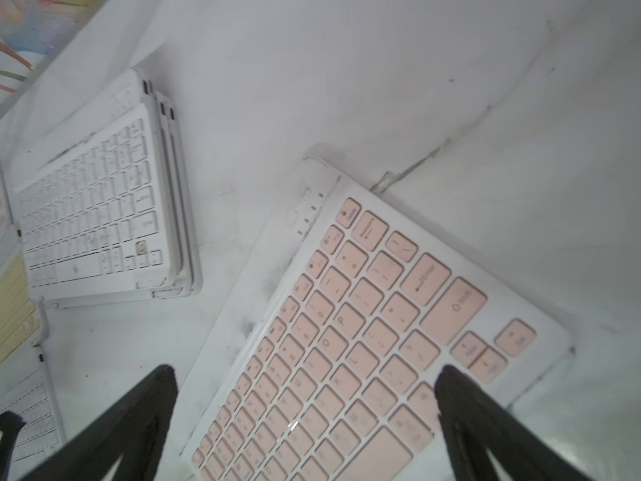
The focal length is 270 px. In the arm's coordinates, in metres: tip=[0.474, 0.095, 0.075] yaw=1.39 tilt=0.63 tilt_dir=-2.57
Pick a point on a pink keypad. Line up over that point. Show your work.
Pink keypad: pixel (344, 333)
Spot straight below the gripper: (356, 325)
Error right in the picture ≈ -0.007 m
Error up in the picture ≈ -0.005 m
Picture right, in the arm's axes = (cos(yaw), sin(yaw)) = (cos(1.39), sin(1.39)) = (0.180, 0.984)
Picture up, in the arm's axes = (-sin(yaw), cos(yaw)) = (-0.984, 0.180)
Move = error right × picture right + error up × picture up = -0.007 × (0.180, 0.984) + (-0.005) × (-0.984, 0.180) = (0.004, -0.008) m
New position = tip + move = (0.474, 0.095) + (0.004, -0.008) = (0.478, 0.087) m
Distance to move = √(0.004² + (-0.008)²) = 0.009 m
Already lined up (within 0.02 m)? 0.009 < 0.02, so yes
